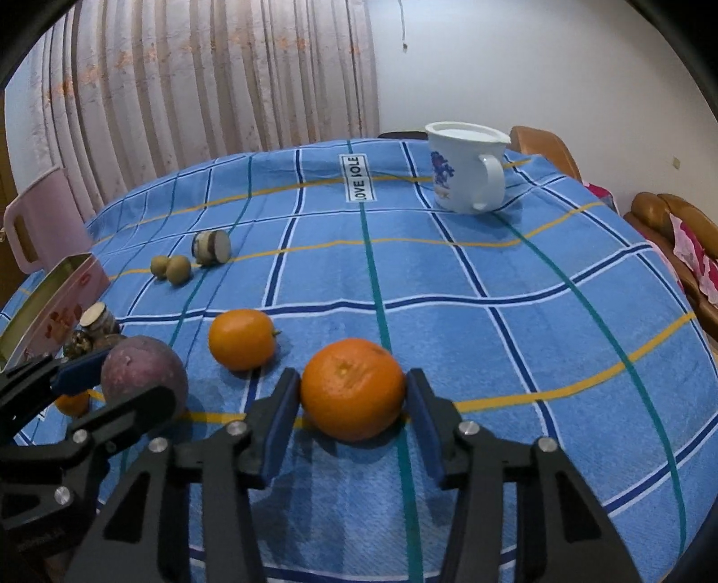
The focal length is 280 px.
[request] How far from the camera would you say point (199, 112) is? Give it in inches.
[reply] 35.8 inches
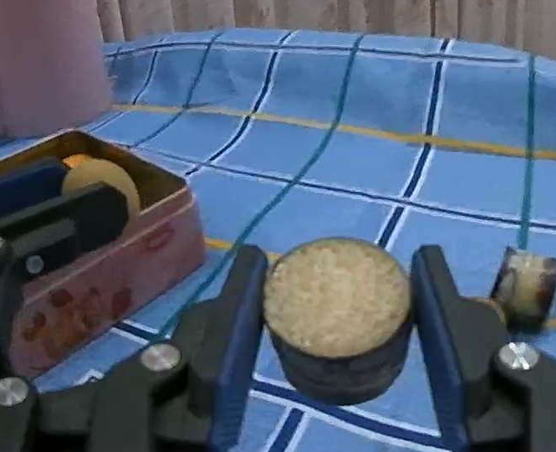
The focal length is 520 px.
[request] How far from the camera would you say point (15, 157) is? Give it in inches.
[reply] 12.7 inches
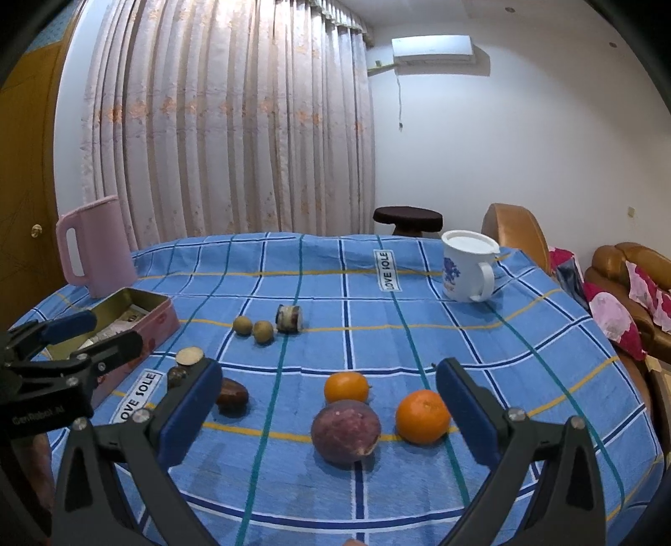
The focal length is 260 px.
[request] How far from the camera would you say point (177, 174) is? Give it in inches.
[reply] 38.9 inches
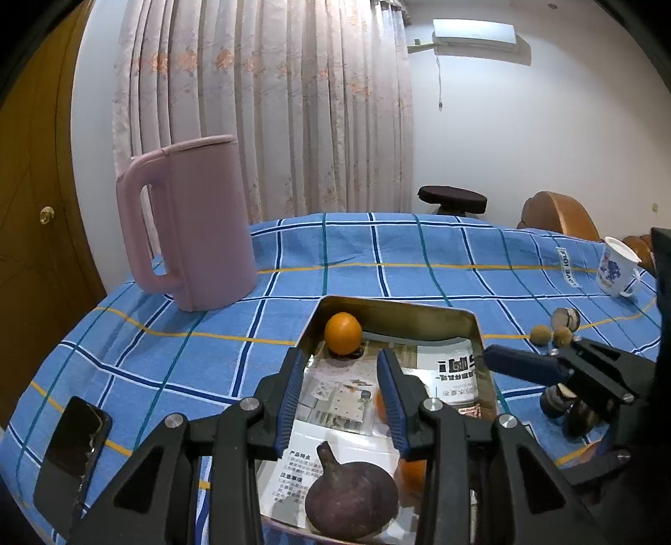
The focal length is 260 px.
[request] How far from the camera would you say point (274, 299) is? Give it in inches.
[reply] 12.7 inches
